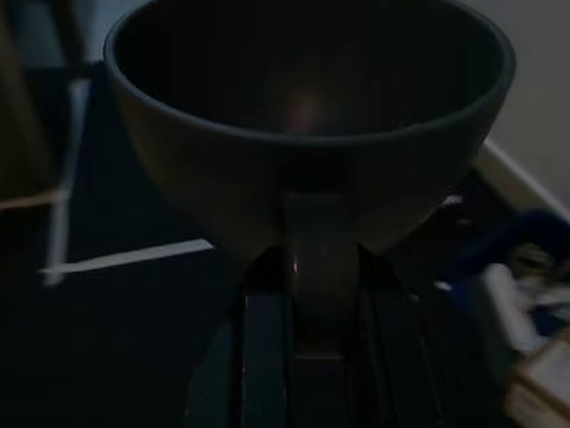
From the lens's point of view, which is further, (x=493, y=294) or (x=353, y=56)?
(x=493, y=294)

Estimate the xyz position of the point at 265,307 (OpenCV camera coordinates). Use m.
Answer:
(-0.003, 0.013, 0.080)

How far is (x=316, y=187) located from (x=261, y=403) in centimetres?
4.5

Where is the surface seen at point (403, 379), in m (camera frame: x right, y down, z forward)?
(0.015, 0.021, 0.072)

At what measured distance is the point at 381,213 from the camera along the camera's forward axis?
11.2cm

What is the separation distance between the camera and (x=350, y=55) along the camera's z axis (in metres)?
0.177

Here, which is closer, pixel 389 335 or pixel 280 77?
pixel 389 335

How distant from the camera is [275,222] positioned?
0.363ft

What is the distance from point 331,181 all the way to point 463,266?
38.82 inches

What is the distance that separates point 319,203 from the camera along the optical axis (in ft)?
0.326

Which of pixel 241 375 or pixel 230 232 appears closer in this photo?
pixel 241 375

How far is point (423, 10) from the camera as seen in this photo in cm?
16.2

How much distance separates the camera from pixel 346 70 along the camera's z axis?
7.03 inches

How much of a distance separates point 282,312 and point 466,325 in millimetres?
947

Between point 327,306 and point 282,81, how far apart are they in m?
0.116

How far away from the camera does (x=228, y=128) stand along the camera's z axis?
0.101 meters

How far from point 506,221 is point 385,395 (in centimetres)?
116.1

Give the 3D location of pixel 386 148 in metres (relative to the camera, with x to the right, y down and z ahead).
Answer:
(0.018, -0.012, 0.100)

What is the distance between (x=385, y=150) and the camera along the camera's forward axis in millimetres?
100

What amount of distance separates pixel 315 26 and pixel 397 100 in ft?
0.122

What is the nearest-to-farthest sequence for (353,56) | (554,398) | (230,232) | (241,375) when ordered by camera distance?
(241,375) < (230,232) < (353,56) < (554,398)

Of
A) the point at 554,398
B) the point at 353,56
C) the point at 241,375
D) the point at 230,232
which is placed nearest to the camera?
the point at 241,375

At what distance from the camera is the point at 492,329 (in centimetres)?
90.3
